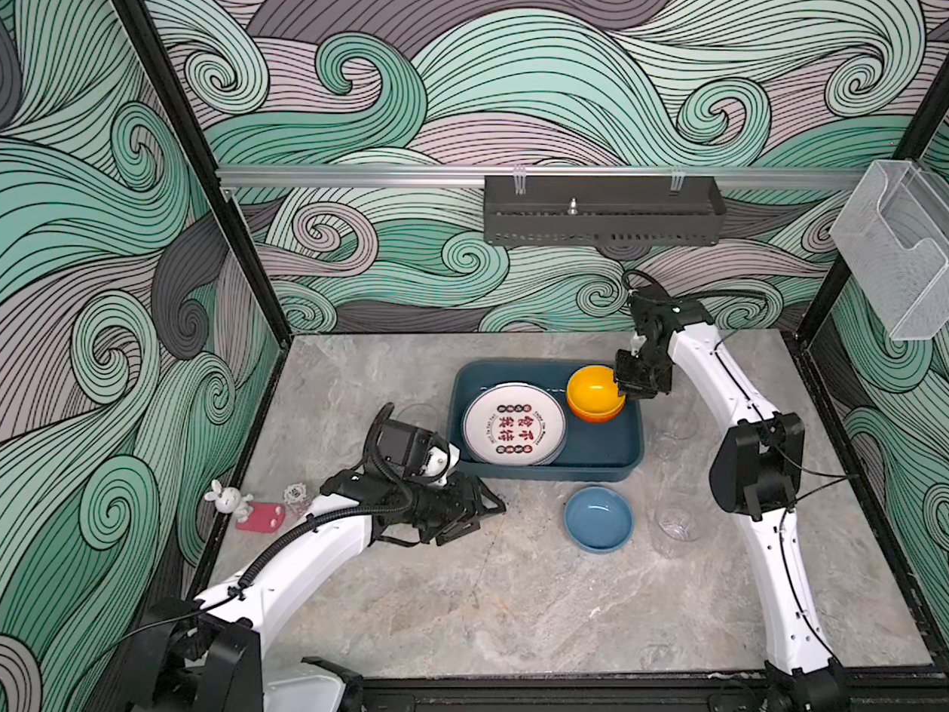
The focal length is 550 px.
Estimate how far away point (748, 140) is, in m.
0.953
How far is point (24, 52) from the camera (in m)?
0.630
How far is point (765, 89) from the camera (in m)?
0.889
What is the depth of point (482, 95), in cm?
89.7
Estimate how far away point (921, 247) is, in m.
0.810
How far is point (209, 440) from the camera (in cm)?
99.2
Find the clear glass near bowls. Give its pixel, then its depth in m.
(679, 523), 0.931 m
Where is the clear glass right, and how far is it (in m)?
(672, 426), 1.066 m
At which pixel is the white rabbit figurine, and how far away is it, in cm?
(226, 498), 89.0 cm
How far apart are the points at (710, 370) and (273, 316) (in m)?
0.954
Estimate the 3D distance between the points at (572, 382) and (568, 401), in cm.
4.2
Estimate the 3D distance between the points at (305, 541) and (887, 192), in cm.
107.5
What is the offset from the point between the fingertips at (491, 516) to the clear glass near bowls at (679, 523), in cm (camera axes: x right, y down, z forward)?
31.5, 3.9, 10.6
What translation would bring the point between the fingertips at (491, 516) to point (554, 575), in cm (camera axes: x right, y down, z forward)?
10.0, 11.2, 6.7
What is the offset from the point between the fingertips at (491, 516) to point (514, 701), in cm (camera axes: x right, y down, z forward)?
3.6, 25.0, -4.8
